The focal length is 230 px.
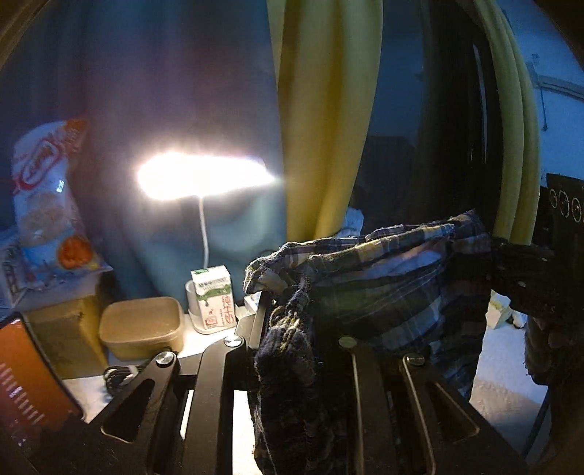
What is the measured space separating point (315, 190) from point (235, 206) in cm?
16.3

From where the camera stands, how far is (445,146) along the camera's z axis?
696 mm

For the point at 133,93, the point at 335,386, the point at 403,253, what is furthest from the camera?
the point at 133,93

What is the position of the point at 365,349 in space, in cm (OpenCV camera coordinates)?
(2.9, 4.2, 7.8)

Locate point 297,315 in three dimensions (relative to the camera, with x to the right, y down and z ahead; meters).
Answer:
(0.003, 0.031, 0.092)

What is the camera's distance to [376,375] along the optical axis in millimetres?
62

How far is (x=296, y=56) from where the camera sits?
29.9 centimetres

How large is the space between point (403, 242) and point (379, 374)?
3.80 inches

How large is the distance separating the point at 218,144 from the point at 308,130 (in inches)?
6.50

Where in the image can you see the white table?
(511, 387)

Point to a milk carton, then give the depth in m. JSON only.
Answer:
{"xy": [214, 300], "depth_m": 0.368}

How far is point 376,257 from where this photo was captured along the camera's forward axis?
0.434 feet

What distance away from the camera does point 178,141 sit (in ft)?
0.92

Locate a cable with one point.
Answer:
(117, 376)

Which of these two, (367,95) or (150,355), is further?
(367,95)

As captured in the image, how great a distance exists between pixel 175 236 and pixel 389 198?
24.04 inches

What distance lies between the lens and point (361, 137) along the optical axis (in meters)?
0.39

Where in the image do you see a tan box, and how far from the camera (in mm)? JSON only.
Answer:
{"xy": [142, 325], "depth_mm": 299}

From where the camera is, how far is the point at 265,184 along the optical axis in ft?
1.13

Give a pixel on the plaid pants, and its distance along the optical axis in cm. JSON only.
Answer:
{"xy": [383, 289], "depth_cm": 13.4}

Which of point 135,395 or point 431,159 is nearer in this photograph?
point 135,395

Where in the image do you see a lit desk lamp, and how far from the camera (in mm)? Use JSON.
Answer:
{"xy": [204, 179], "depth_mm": 263}

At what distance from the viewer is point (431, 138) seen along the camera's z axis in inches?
26.96
